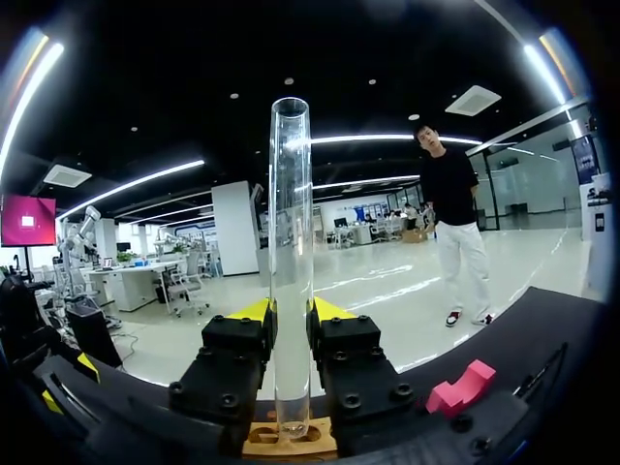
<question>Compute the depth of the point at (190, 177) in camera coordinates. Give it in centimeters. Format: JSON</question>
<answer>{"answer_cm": 449.6}</answer>
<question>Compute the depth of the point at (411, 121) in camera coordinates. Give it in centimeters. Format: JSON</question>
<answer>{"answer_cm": 316.6}</answer>
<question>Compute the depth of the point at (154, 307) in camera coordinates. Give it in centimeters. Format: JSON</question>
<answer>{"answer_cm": 266.1}</answer>
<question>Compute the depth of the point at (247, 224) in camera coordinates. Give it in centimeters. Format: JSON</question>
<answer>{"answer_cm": 494.2}</answer>
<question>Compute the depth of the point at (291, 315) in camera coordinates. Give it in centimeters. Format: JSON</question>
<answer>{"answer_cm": 10.5}</answer>
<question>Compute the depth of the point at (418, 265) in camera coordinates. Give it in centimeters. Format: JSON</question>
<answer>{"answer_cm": 318.0}</answer>
